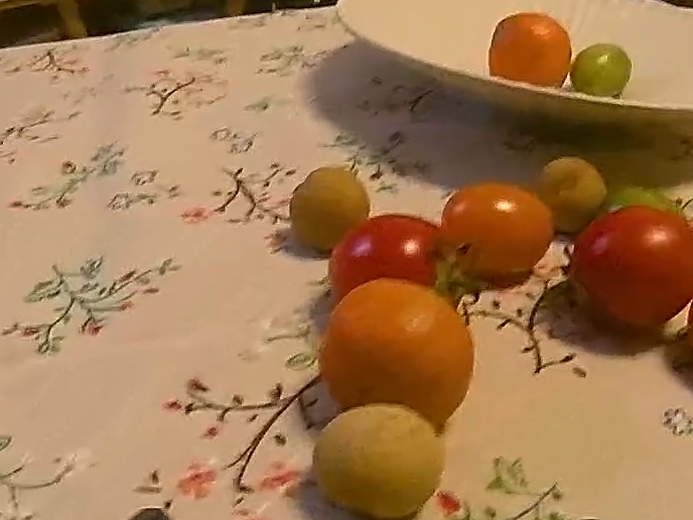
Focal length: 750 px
Q1. Scanning upward from the bottom edge of the image, which of the orange fruit near (530, 48) or the tan round fruit near (381, 462) do you hit first?
A1. the tan round fruit

Q2. Suppose a lens blur is added that grows stronger with distance from the camera. Which of the orange fruit near (530, 48) or the tan round fruit near (381, 462) would be more blurred?
A2. the orange fruit

Q3. If the image were flipped top to bottom before planning, on which side, right or left, would the orange fruit near (530, 48) appear?
A3. right

Q4. Trimming the image upward from its lower edge, which of the orange fruit near (530, 48) or the tan round fruit near (381, 462) is the first to be trimmed off?
A4. the tan round fruit

Q5. If the orange fruit near (530, 48) were turned to face the tan round fruit near (381, 462), would it be facing to the right or left in the photo?
A5. left

